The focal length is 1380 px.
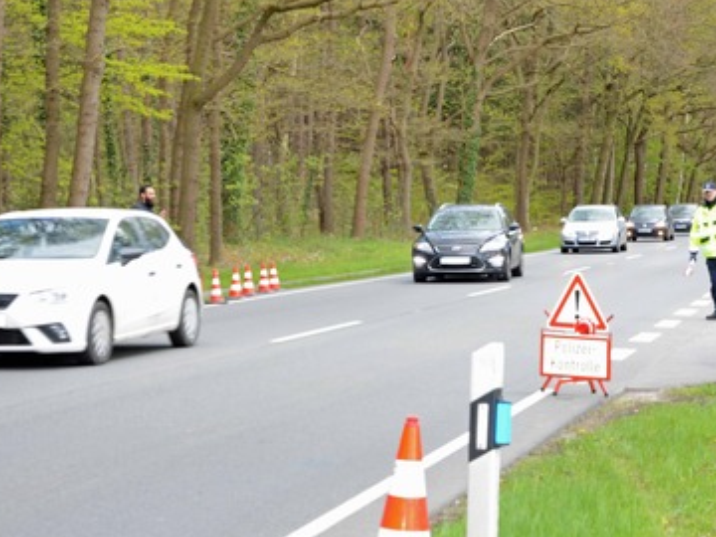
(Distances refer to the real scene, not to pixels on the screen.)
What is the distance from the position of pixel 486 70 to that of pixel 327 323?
38.3m

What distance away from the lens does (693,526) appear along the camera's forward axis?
6617 mm

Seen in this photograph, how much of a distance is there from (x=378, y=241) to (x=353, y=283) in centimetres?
1657

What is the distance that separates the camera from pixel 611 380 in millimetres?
12637

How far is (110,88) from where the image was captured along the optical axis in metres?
31.7

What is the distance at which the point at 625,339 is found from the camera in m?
16.5

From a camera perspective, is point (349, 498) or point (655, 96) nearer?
point (349, 498)

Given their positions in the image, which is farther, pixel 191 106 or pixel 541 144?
pixel 541 144

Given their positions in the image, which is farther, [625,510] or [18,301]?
[18,301]

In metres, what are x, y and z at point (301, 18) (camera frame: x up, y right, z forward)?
(5.79, -1.30, 32.40)

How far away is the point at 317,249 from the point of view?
3996 cm

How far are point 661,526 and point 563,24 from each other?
1777 inches

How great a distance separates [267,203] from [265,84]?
410 inches

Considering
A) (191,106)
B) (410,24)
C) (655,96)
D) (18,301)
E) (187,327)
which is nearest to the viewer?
(18,301)

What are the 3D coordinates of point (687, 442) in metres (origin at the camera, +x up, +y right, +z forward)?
(-1.12, 2.12, 8.75)

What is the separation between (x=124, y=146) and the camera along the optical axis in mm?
51693

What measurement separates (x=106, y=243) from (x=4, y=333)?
1.76 metres

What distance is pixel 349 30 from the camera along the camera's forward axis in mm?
48346

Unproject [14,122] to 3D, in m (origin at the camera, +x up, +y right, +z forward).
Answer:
(3.86, -9.07, 37.32)

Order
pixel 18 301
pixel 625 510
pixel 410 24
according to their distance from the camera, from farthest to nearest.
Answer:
1. pixel 410 24
2. pixel 18 301
3. pixel 625 510

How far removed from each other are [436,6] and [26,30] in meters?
15.2

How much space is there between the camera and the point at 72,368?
13.4 m

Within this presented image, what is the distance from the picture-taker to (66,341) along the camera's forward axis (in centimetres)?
1323
